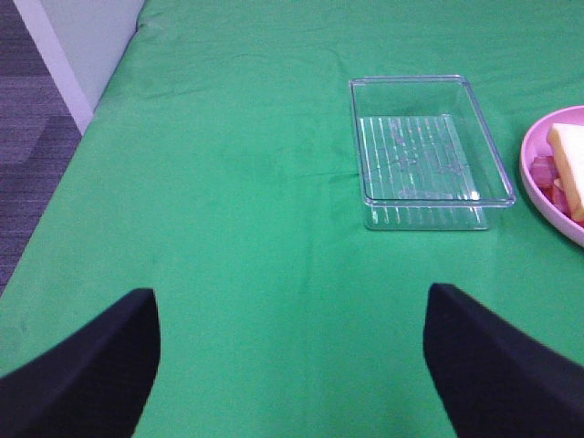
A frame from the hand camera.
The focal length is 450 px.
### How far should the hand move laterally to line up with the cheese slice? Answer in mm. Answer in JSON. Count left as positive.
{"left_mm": -276}

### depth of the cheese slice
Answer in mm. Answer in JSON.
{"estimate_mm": 450}

